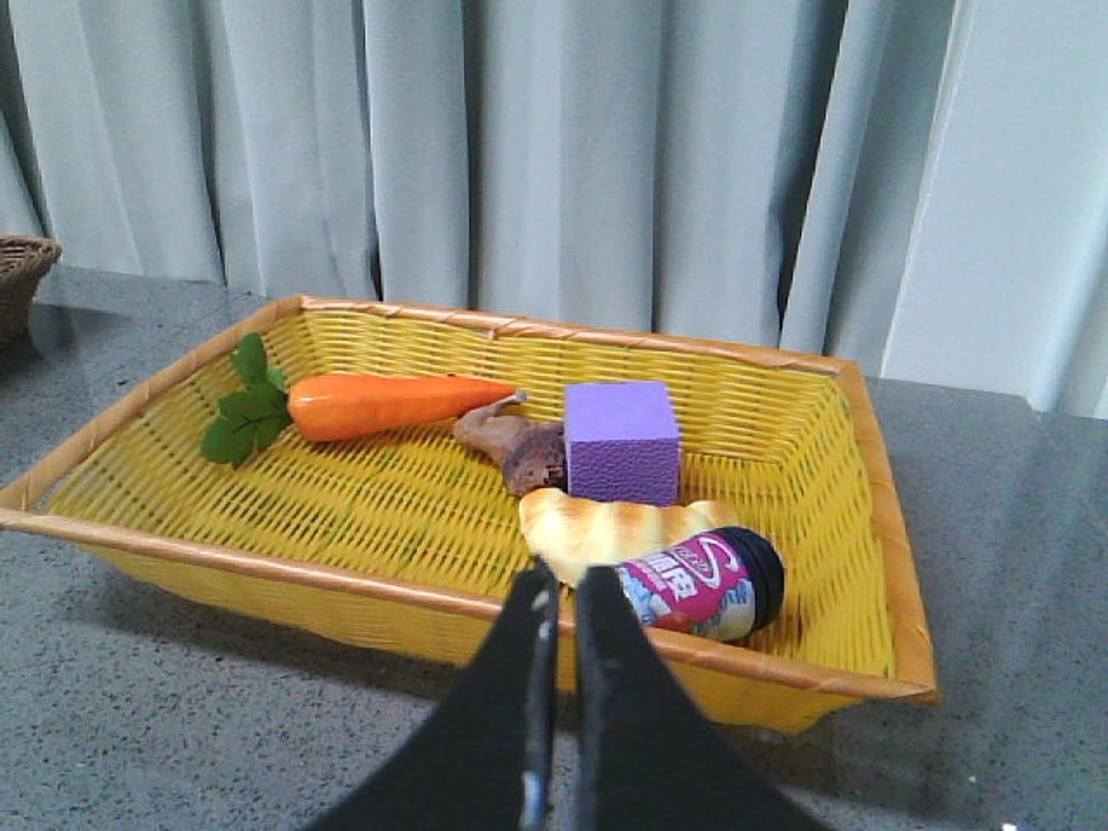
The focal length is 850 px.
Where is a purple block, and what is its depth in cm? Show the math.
Pixel: (620, 425)
Endpoints: (566, 444), (679, 444)
Span in the image = 679 - 566 = 113 px
Physical span ≈ 5.9 cm
Depth = focal length × physical span / span in the image = 850 × 5.9 / 113 = 44.4 cm
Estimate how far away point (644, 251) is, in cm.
69.0
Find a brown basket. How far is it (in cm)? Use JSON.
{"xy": [28, 258], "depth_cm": 62.9}
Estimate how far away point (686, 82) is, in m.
0.65
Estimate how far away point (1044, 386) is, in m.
0.66
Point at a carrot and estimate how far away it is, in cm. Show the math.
Pixel: (336, 405)
Endpoints: (288, 407), (473, 407)
Span in the image = 473 - 288 = 185 px
Physical span ≈ 11.1 cm
Depth = focal length × physical span / span in the image = 850 × 11.1 / 185 = 51.0 cm
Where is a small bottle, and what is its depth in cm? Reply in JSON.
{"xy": [714, 587], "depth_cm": 35.8}
